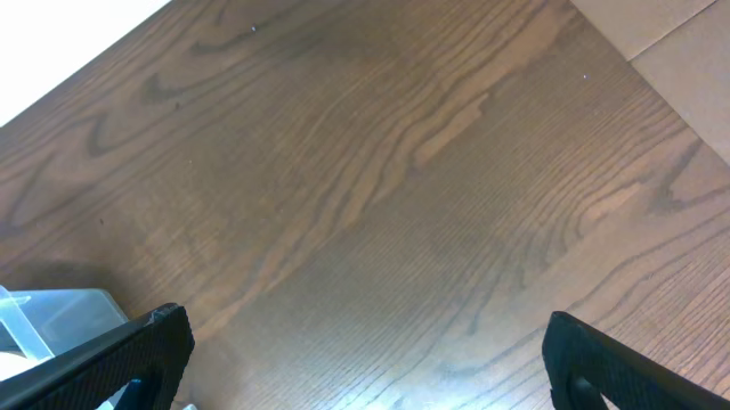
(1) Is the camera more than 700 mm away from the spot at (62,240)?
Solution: No.
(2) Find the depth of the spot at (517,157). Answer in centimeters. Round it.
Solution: 42
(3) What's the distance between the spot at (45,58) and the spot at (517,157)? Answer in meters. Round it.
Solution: 0.54
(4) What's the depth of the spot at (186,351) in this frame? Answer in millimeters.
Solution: 97
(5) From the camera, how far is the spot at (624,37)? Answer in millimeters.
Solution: 434
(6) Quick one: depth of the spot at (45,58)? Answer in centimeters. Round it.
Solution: 41
